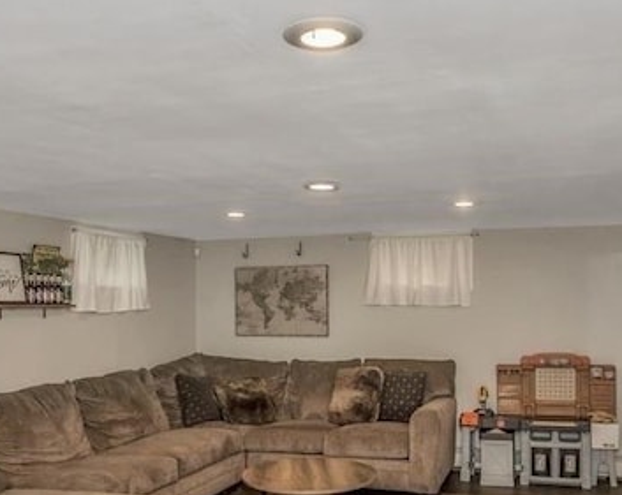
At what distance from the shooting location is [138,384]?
5.18m

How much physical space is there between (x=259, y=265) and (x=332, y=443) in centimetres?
205

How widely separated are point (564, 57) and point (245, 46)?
791 millimetres

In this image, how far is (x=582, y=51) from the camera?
1755mm

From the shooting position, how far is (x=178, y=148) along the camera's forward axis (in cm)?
279

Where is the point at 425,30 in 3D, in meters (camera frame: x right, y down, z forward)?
(0.26, -0.48, 1.62)

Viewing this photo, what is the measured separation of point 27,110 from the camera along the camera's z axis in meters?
2.25

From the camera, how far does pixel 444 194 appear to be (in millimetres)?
4038

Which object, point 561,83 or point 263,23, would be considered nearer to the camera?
point 263,23

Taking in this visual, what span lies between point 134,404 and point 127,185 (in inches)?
79.1

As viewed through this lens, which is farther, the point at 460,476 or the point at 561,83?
the point at 460,476

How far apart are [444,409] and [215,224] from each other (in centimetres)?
224

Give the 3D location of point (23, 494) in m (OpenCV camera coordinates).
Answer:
(-1.42, 1.22, 3.35)

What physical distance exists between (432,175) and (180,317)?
3.66m

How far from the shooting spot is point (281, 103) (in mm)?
2185

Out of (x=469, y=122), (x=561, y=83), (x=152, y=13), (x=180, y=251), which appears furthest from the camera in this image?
(x=180, y=251)

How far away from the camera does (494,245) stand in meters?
5.80

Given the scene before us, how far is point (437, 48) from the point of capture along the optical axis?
1728 mm

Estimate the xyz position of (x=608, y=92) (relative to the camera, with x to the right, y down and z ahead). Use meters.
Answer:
(0.87, -0.45, 2.09)

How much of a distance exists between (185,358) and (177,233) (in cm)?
115

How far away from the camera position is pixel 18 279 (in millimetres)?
4503

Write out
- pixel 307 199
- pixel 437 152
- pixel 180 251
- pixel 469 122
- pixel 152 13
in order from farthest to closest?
pixel 180 251, pixel 307 199, pixel 437 152, pixel 469 122, pixel 152 13

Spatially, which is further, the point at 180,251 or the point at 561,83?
the point at 180,251
